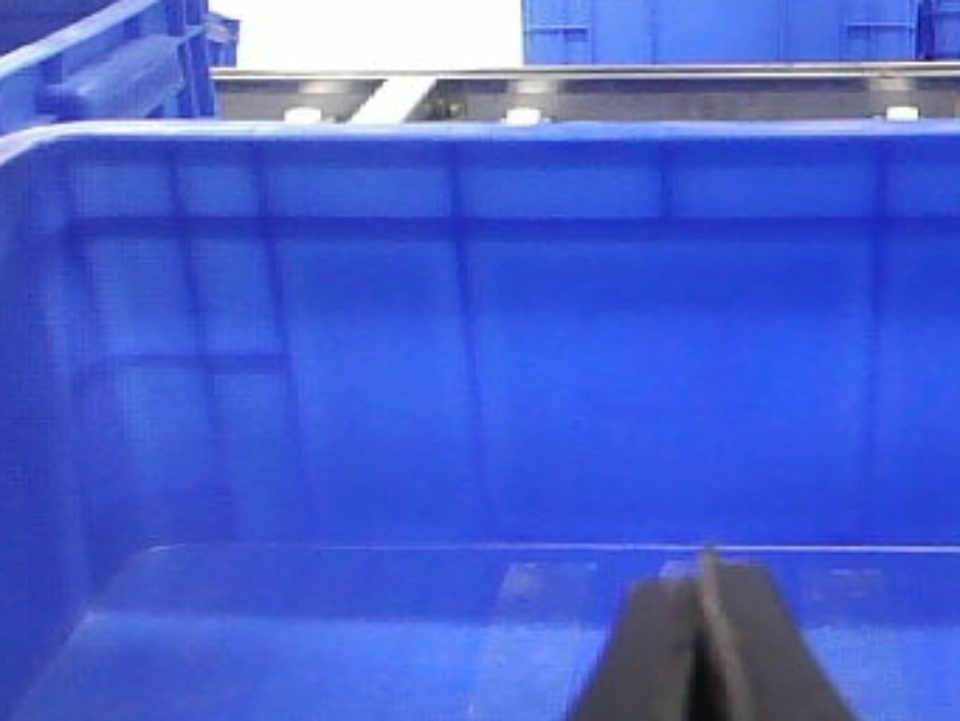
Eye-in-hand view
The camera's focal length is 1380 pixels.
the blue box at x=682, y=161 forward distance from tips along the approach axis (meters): 0.337
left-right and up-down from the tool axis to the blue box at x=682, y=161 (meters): left: 0.002, down: 0.045
